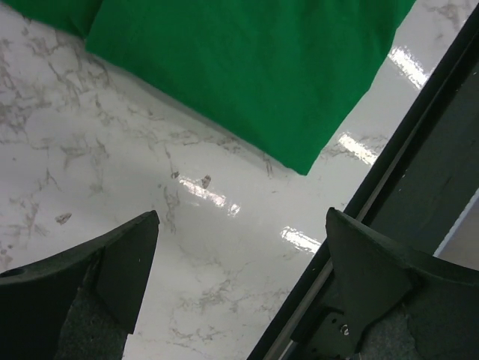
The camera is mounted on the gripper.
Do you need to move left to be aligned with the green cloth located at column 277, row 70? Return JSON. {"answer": false}
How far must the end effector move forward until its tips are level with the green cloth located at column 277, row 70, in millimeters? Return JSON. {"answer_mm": 111}
